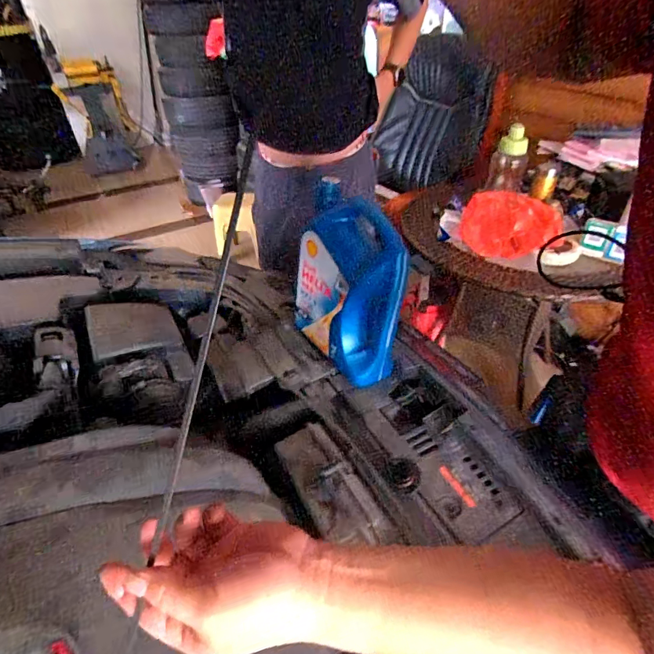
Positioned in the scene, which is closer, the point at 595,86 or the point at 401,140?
the point at 595,86

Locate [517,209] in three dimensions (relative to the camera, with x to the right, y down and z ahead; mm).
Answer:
(545, -336, 1143)

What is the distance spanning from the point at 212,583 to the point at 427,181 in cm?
205.2

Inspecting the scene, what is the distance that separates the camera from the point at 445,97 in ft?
6.05

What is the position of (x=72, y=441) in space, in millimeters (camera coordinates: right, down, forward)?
(-330, 148, 518)

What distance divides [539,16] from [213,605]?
6.722 ft

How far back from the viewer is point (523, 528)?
51.9 centimetres

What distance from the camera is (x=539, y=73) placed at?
55.76 inches

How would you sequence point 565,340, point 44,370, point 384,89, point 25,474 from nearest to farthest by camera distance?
point 25,474
point 44,370
point 384,89
point 565,340

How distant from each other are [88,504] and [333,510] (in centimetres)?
29.7

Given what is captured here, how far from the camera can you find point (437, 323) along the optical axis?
1.61 metres

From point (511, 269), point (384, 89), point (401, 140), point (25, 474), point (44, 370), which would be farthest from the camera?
point (401, 140)

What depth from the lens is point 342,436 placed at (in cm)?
64.2

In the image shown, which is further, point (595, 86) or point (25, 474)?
point (595, 86)

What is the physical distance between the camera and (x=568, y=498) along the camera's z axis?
1.789ft

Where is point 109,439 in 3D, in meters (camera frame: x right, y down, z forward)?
(-0.291, 0.150, 0.535)

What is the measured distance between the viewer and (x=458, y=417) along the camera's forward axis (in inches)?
26.46

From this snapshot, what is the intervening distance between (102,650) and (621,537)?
0.58 meters

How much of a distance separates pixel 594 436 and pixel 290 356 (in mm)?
505

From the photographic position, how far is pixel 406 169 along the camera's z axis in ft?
6.97

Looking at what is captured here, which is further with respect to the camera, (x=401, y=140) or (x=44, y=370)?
(x=401, y=140)

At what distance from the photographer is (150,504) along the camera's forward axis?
47.3 centimetres

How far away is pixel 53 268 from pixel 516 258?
1.18 meters
